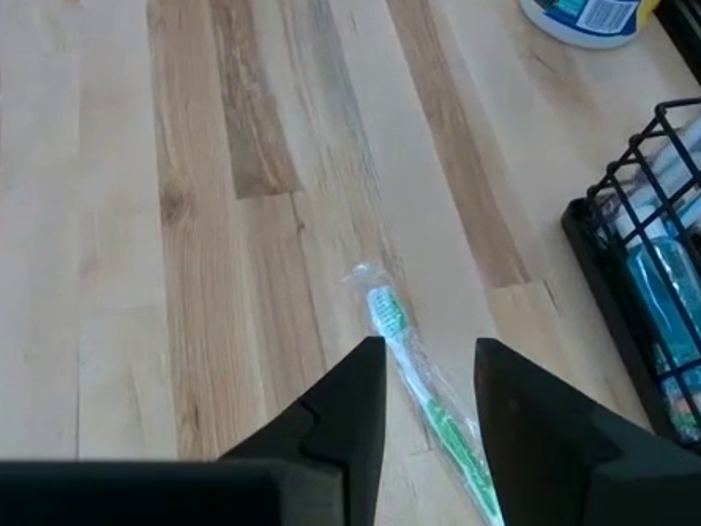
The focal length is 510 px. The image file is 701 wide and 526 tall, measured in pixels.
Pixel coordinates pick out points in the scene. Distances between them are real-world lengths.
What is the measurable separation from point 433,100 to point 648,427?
24.5 centimetres

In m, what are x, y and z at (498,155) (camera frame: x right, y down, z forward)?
(0.100, -0.072, 0.339)

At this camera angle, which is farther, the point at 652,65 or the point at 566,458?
the point at 652,65

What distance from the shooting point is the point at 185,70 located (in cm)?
35.3

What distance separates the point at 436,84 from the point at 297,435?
34.1 cm

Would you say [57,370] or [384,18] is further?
[384,18]

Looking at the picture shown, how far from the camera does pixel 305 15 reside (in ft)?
1.262

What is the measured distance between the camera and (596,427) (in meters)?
0.065

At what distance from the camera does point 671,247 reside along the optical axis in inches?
10.21

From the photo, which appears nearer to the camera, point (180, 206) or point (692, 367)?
point (692, 367)

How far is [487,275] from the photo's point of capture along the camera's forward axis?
0.299 meters

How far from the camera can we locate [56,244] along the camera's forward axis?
29.2cm

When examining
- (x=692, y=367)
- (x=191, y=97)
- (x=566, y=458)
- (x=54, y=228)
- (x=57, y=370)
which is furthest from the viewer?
(x=191, y=97)

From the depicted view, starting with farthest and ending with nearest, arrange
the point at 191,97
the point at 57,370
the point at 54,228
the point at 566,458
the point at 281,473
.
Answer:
the point at 191,97
the point at 54,228
the point at 57,370
the point at 566,458
the point at 281,473

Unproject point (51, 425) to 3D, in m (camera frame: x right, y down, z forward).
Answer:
(-0.142, 0.077, 0.250)

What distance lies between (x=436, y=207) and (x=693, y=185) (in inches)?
5.53

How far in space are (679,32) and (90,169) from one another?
448 millimetres

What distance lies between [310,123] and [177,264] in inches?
4.95

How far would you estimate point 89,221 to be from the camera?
0.980 ft

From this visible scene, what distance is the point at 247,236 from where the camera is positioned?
30.1 centimetres

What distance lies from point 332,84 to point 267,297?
0.534 ft

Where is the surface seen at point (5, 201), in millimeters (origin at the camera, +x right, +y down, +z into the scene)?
(-195, -35, 301)

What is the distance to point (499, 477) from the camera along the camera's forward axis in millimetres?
86
